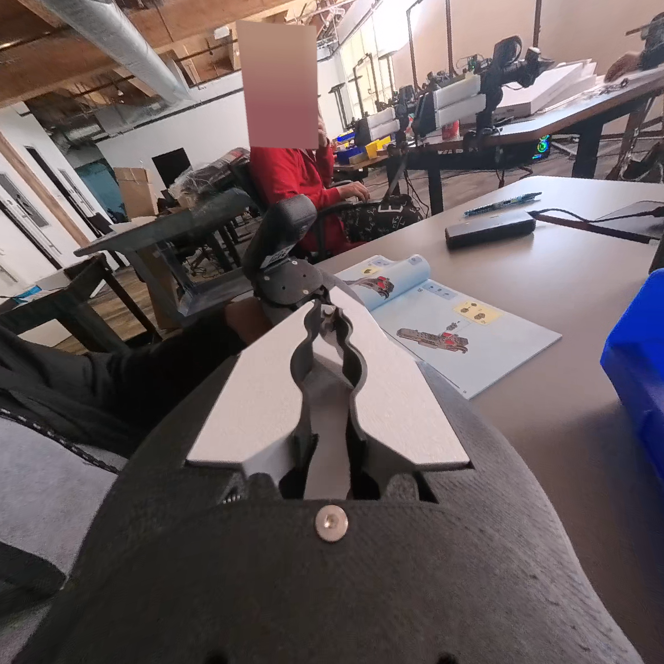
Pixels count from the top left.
### camera distance: point (8, 2) less than point (617, 379)? (yes/no)
no

### How far away does point (254, 192) sit from the point where this was shot? In m, please.
roughly 1.25 m

### checking depth order, point (77, 271) or point (559, 355) nearer the camera?
point (559, 355)

### Given point (327, 476) and point (411, 92), return the one closer to the camera.
point (327, 476)

### Based on this photo, what's the distance between point (411, 92) and point (254, 192)? In m, please.
roughly 1.09 m

